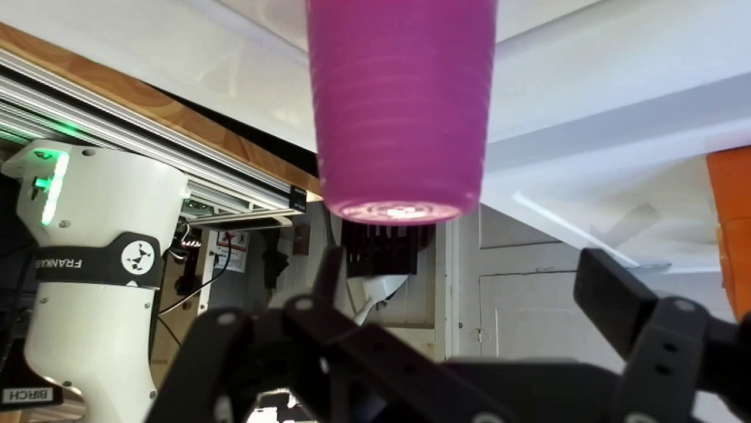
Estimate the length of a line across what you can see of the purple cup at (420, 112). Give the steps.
Physical size ≈ 5.8 cm
Edge pixels: (314, 112), (488, 112)
Size in the image = 488 - 314 = 174 px
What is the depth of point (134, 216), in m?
0.48
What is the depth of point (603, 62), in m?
0.20
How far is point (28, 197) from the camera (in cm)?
50.9
